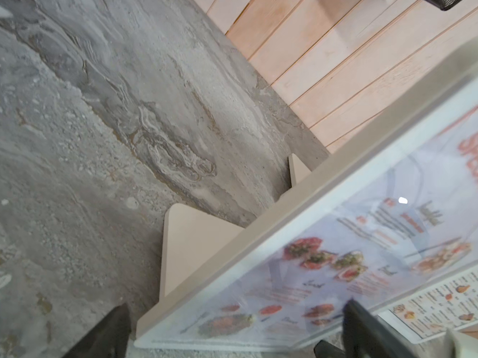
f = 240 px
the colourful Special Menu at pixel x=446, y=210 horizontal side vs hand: right
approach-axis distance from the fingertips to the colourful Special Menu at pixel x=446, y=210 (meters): 0.029
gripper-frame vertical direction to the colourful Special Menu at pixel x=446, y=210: up
